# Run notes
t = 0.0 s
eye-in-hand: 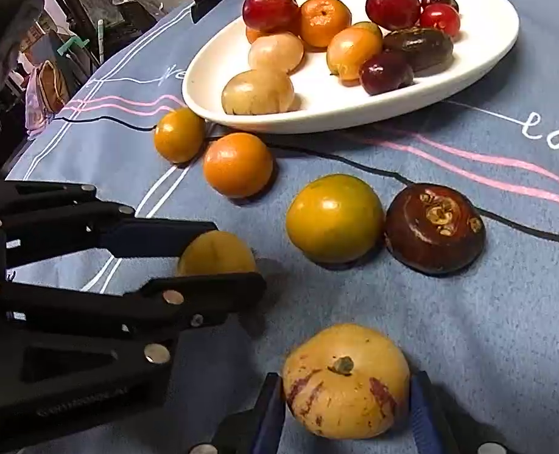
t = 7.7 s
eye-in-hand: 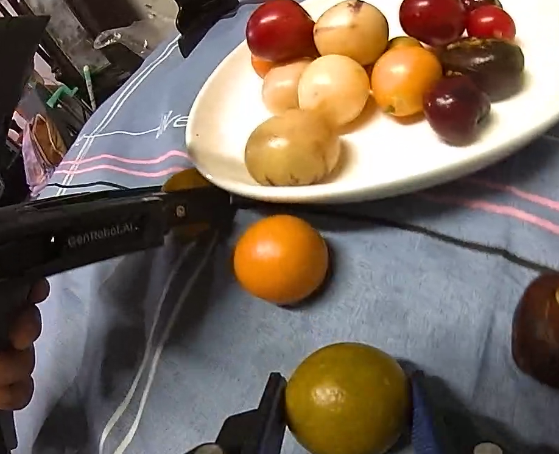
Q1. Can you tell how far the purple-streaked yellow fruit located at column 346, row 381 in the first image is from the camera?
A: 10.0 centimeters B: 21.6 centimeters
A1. A

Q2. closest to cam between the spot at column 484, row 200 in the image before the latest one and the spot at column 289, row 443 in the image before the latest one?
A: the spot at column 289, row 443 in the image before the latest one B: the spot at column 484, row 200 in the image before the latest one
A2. A

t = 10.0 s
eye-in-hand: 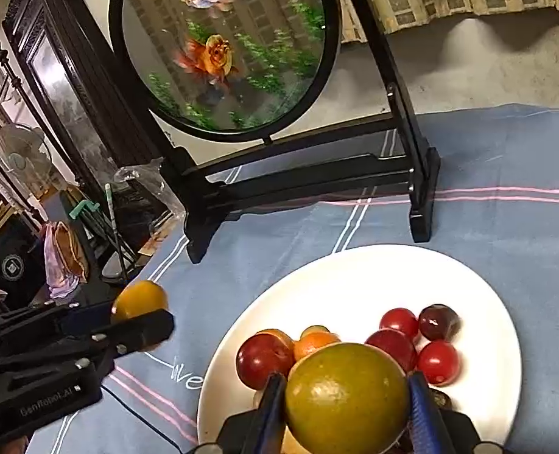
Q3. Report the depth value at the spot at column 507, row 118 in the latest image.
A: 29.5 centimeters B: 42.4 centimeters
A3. B

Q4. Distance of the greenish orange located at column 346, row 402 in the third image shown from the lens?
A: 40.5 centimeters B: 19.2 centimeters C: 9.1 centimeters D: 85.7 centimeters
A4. C

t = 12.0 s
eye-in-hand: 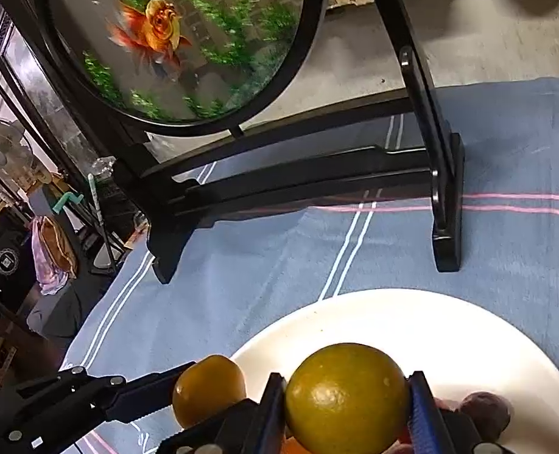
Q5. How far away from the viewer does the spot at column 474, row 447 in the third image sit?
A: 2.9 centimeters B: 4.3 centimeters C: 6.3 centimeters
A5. C

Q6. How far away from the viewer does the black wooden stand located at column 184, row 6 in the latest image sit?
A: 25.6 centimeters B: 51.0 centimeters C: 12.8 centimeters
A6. A

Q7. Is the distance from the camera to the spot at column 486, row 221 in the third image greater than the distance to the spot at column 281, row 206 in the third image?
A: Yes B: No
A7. B

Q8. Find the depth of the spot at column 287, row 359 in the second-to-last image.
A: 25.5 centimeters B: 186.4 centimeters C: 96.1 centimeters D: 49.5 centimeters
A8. A

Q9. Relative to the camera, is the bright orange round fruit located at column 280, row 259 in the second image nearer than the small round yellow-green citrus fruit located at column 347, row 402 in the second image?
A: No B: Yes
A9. A

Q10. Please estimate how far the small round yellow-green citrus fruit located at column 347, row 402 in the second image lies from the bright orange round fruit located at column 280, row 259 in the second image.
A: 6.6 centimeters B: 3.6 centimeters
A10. A

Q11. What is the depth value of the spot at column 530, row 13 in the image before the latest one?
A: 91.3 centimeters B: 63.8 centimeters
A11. B

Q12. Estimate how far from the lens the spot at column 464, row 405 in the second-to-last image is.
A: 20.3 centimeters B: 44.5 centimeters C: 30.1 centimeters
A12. A

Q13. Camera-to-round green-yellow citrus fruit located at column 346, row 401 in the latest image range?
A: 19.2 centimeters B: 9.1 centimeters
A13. B

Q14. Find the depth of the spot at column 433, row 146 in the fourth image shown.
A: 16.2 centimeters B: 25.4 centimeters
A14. B

